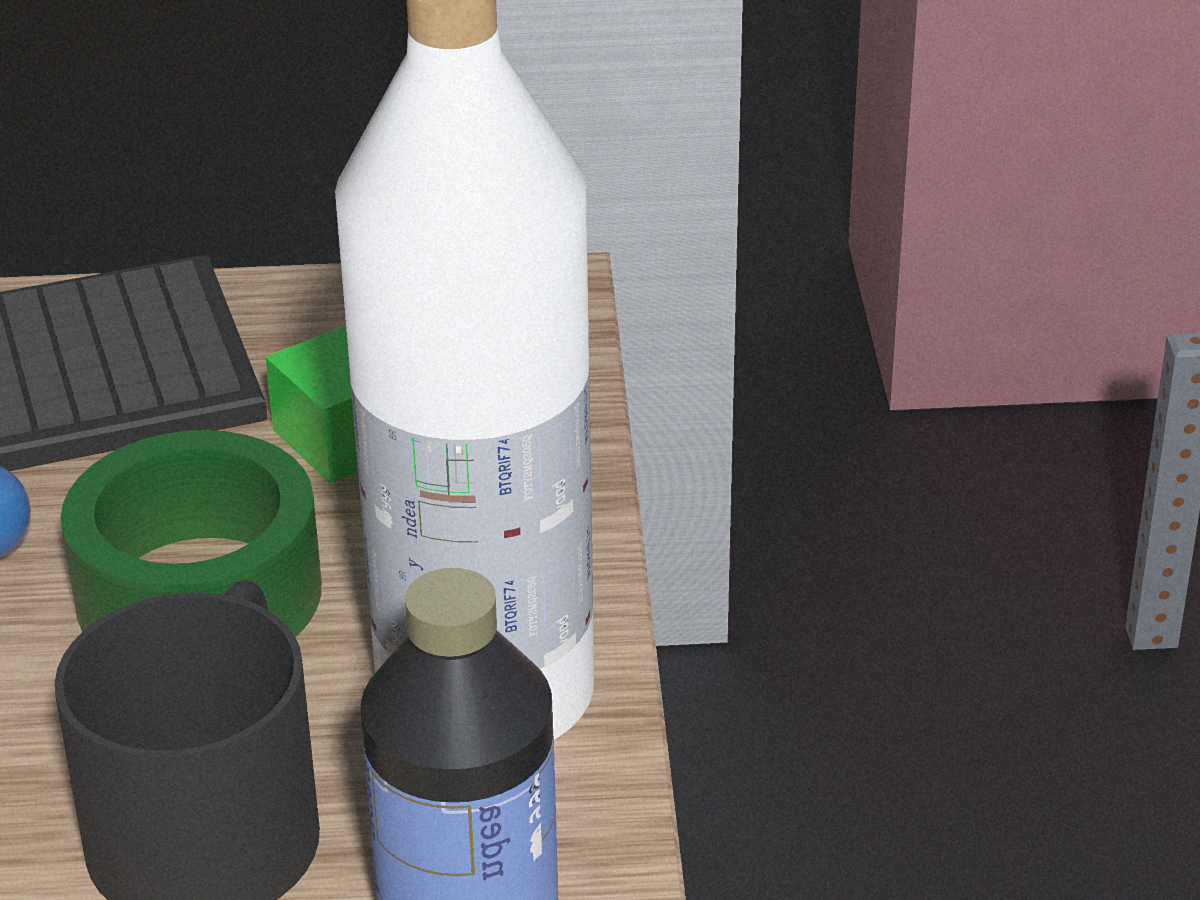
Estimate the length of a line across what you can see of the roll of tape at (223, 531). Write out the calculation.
Physical size ≈ 10.3 cm
Edge pixels: (62, 528), (316, 534)
Apparent size = sqrt((316 - 62)^2 + (534 - 528)^2) = 254 px
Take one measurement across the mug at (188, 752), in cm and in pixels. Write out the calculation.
Physical size ≈ 8.6 cm
Edge pixels: (69, 774), (309, 731)
Apparent size = sqrt((309 - 69)^2 + (774 - 731)^2) = 244 px
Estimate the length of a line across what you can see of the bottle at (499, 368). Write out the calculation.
Physical size ≈ 8.6 cm
Edge pixels: (350, 371), (588, 367)
Apparent size = sqrt((588 - 350)^2 + (371 - 367)^2) = 238 px
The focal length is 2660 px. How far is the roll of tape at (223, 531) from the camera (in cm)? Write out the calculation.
Distance = focal length * physical size / apparent size = 2660 * 10.3 / 254 = 107.9 cm
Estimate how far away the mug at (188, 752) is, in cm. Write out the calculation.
Distance = focal length * physical size / apparent size = 2660 * 8.6 / 244 = 93.8 cm
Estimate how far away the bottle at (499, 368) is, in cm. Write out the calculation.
Distance = focal length * physical size / apparent size = 2660 * 8.6 / 238 = 96.1 cm
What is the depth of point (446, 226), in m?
0.897
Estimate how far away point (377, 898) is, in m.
0.952
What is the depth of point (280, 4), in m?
3.458
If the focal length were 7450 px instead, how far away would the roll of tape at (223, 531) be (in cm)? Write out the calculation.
Distance = focal length * physical size / apparent size = 7450 * 10.3 / 254 = 302.1 cm
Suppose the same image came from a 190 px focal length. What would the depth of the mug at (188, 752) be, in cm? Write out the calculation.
Distance = focal length * physical size / apparent size = 190 * 8.6 / 244 = 6.7 cm
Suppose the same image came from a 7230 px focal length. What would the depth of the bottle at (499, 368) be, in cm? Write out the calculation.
Distance = focal length * physical size / apparent size = 7230 * 8.6 / 238 = 261.3 cm
